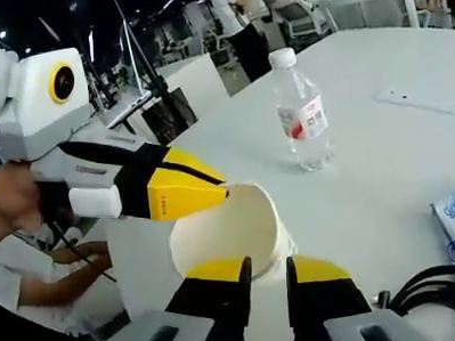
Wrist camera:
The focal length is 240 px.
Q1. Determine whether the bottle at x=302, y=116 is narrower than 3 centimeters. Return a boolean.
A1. False

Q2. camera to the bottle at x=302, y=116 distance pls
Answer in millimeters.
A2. 311 millimeters

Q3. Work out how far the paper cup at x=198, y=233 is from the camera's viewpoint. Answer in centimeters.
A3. 14.6 centimeters

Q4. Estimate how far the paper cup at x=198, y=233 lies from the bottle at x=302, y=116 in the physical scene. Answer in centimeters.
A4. 21.3 centimeters

